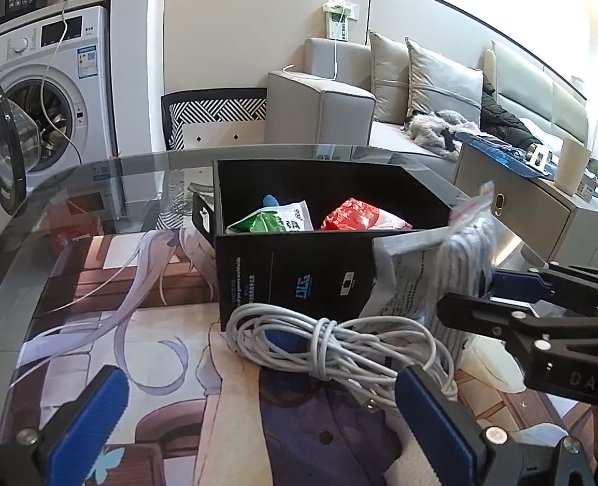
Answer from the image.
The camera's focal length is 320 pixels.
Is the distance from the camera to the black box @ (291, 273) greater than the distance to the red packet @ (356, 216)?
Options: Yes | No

No

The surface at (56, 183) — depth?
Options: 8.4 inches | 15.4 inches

15.4 inches

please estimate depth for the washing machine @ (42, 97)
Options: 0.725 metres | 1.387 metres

0.725 metres

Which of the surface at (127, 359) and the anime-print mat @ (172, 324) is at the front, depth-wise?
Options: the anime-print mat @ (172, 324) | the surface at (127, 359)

the surface at (127, 359)

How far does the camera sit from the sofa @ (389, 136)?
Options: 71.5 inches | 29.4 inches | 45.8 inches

45.8 inches

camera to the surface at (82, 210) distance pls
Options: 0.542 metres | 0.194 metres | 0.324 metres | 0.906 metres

0.324 metres

